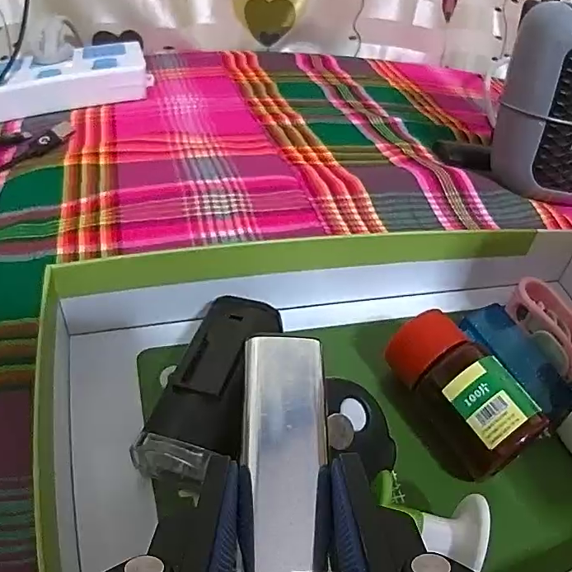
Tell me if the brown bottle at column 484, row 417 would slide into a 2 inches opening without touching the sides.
Yes.

